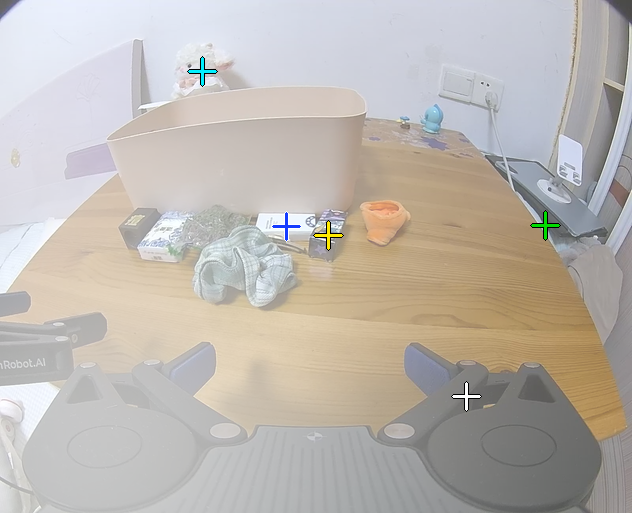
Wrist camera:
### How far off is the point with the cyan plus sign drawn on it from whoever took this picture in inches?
20.2 inches.

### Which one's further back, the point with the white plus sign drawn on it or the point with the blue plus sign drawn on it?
The point with the blue plus sign drawn on it.

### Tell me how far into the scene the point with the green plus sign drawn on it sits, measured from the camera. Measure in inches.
18.5 inches.

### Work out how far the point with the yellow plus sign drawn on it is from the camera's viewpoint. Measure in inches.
10.4 inches.

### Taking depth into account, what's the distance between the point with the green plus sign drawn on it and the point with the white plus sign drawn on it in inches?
23.9 inches.

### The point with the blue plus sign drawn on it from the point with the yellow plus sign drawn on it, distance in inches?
1.9 inches.

